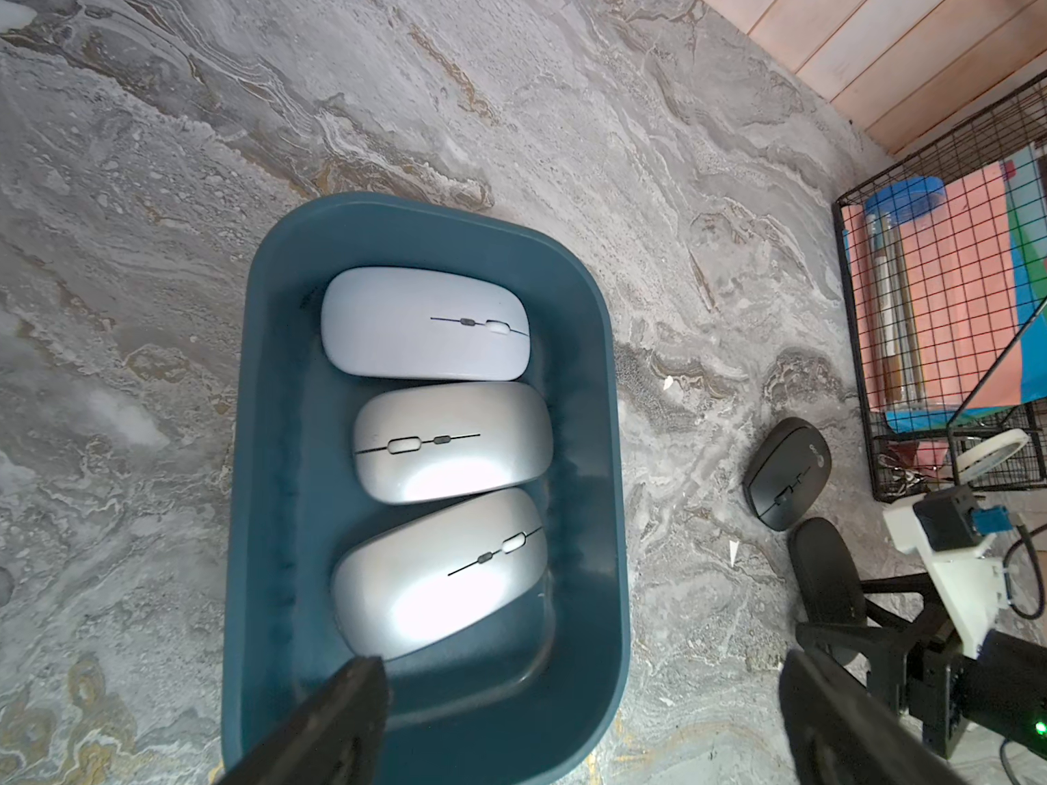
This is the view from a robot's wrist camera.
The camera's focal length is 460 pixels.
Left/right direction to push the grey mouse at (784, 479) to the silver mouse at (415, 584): left.
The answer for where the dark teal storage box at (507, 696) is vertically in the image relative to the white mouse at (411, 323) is down.
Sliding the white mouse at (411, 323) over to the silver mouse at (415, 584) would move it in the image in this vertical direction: down.
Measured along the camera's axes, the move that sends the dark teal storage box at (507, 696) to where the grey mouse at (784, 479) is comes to 19.9 cm to the right, 9.7 cm up and 10.3 cm forward.
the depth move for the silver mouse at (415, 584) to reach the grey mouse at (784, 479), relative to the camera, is farther
